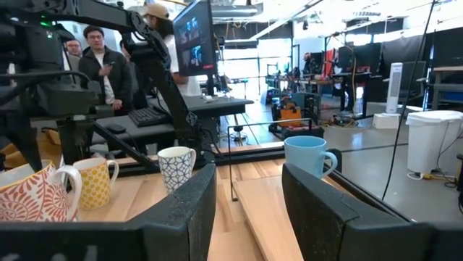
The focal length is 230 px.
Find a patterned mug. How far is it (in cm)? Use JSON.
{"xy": [177, 156], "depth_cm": 57.2}
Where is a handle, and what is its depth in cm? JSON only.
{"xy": [68, 170], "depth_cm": 31.8}
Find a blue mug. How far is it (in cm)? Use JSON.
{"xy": [306, 152], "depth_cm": 47.4}
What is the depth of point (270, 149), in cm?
83.9
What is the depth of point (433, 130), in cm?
222.7
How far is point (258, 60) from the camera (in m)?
5.056
